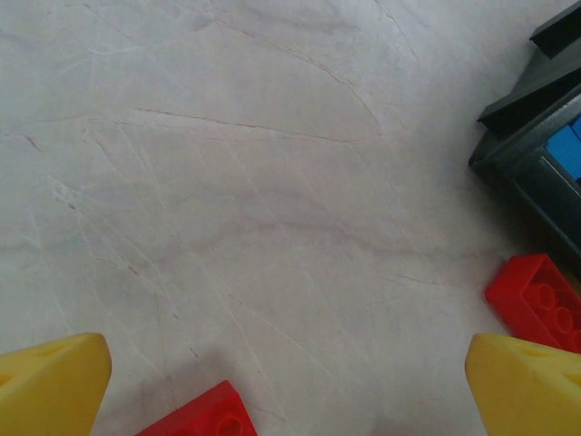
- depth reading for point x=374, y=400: 16.0 centimetres.
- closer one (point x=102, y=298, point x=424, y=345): Point x=102, y=298.
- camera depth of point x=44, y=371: 7.0 centimetres.
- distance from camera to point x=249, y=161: 15.9 centimetres.
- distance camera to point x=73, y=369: 7.9 centimetres.
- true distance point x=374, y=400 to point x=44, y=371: 13.6 centimetres.
